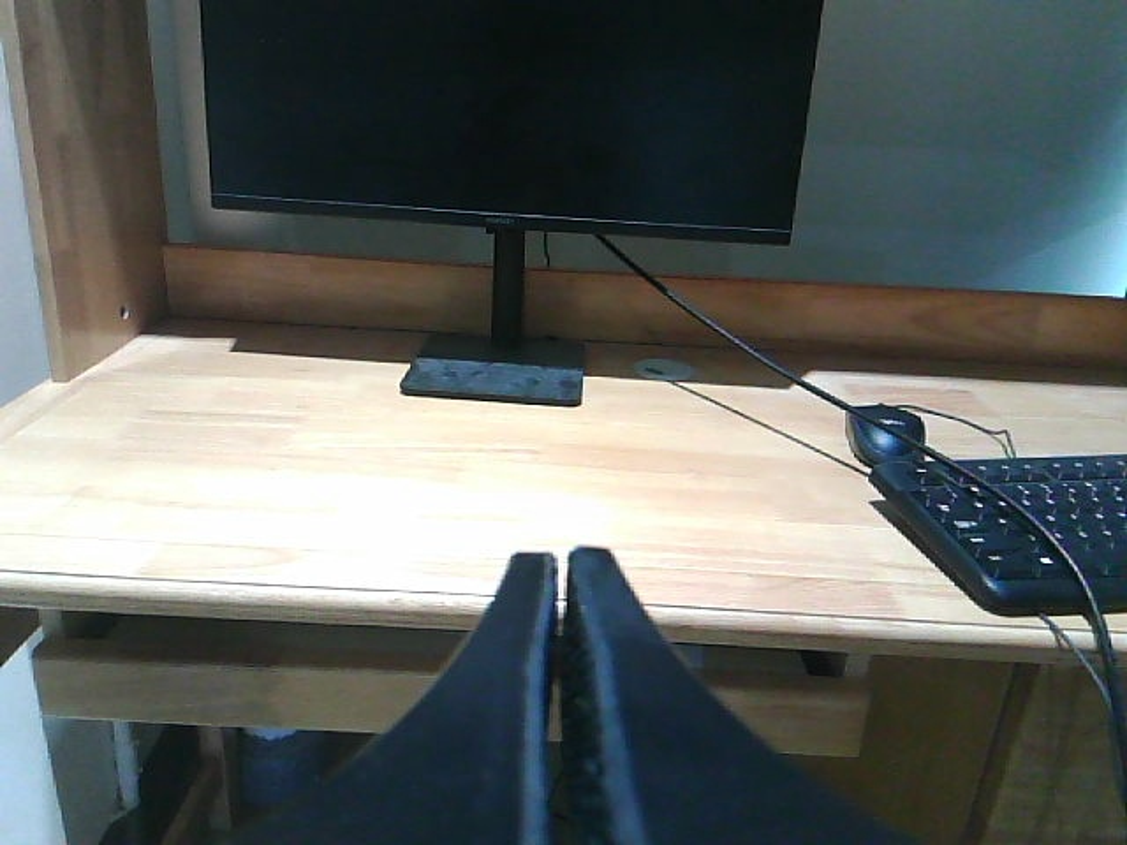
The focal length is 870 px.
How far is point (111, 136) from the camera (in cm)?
82.6
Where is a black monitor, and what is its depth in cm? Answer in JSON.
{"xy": [511, 115], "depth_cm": 77.5}
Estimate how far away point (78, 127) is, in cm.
76.7
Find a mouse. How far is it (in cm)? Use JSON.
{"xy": [881, 432], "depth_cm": 73.2}
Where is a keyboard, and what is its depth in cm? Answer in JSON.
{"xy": [1022, 529], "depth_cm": 58.3}
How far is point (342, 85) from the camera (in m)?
0.767
